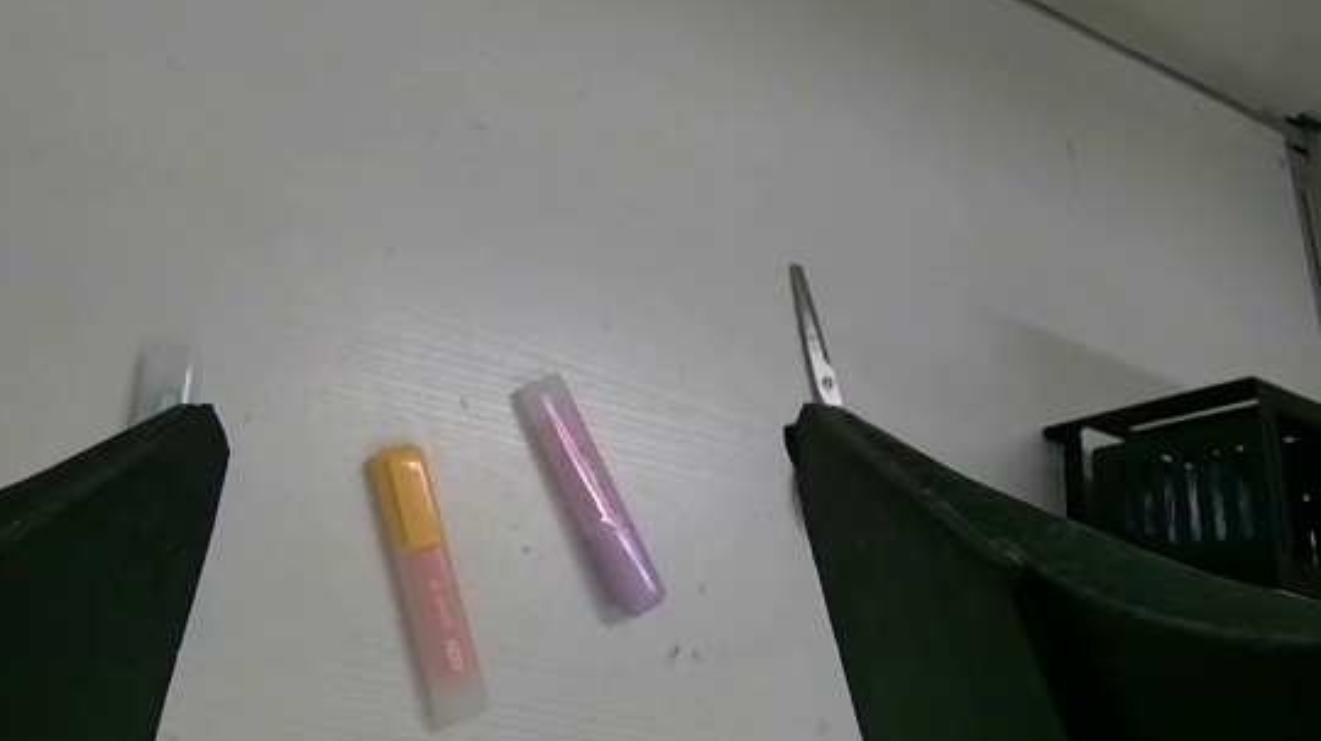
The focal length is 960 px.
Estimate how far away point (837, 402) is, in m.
0.531
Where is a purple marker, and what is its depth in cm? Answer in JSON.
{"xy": [617, 551], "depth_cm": 43.8}
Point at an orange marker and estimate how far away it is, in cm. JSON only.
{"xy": [399, 470], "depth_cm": 41.3}
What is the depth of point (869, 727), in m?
0.120
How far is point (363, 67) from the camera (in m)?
0.484
